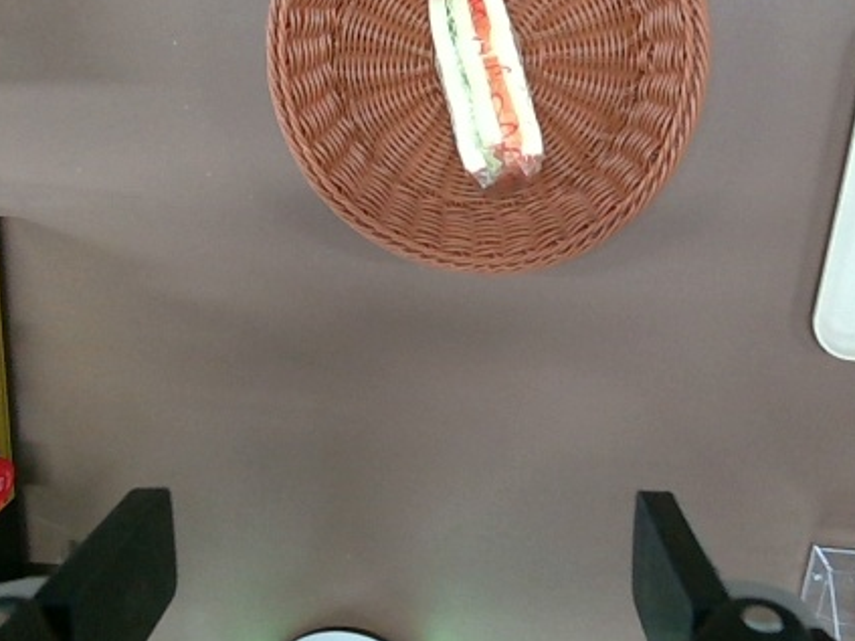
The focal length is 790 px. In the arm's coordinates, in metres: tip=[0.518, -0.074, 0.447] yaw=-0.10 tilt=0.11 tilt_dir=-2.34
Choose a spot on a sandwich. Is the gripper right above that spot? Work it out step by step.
Sandwich: pixel (484, 79)
Spot straight below the gripper: (488, 174)
Error right in the image ~ 0.001 m
Error up in the image ~ 0.072 m
Image right, in the arm's axes = (cos(yaw), sin(yaw)) = (cos(-0.10), sin(-0.10)) = (0.995, -0.100)
Image up, in the arm's axes = (-sin(yaw), cos(yaw)) = (0.100, 0.995)
Move = error right * image right + error up * image up = 0.001 * (0.995, -0.100) + 0.072 * (0.100, 0.995) = (0.008, 0.072) m
Target = tip + move = (0.518, -0.074) + (0.008, 0.072) = (0.526, -0.002) m
Distance to move = sqrt(0.008**2 + 0.072**2) = 0.072 m
Lined up (within 0.02 m)? 0.072 >= 0.02, so no
